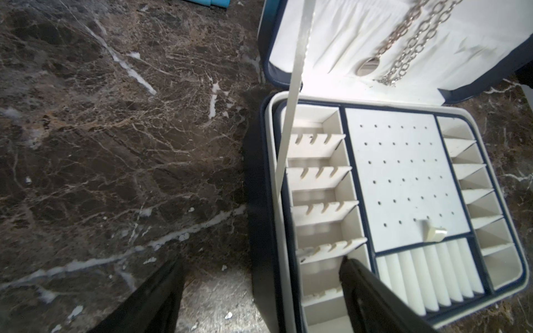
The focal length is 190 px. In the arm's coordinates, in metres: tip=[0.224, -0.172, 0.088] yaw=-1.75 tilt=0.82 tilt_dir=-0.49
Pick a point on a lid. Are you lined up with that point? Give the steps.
Lid: pixel (480, 46)
Going straight down, the gripper lands at: (235, 249)
Offset right in the image ≈ 0.180 m
Offset up in the image ≈ 0.151 m
Image right, in the arm's axes = (cos(yaw), sin(yaw)) = (cos(-1.75), sin(-1.75)) = (-0.178, -0.984)
Image up, in the arm's axes = (-sin(yaw), cos(yaw)) = (0.984, -0.178)
Move = offset right * image right + offset up * image up = 0.180 * (-0.178, -0.984) + 0.151 * (0.984, -0.178) = (0.117, -0.204) m
Target = tip + move = (0.224, -0.172) + (0.117, -0.204) = (0.341, -0.376) m
Length of the move = sqrt(0.117^2 + (-0.204)^2) = 0.235 m
Lined up (within 0.02 m)? 0.235 >= 0.02, so no
